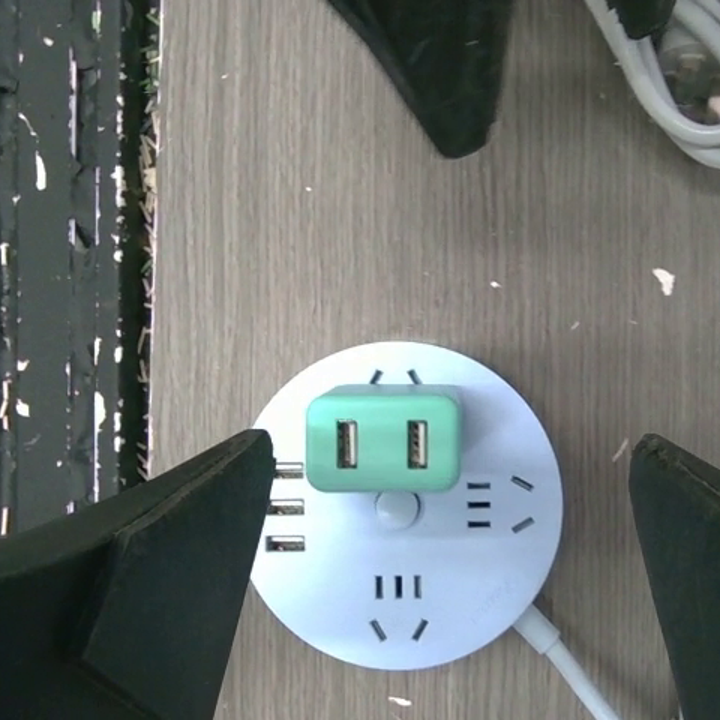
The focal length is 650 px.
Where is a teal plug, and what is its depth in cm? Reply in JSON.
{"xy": [384, 428], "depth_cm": 16.5}
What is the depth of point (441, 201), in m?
0.241
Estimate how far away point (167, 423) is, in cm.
24.1
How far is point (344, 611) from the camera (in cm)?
21.1
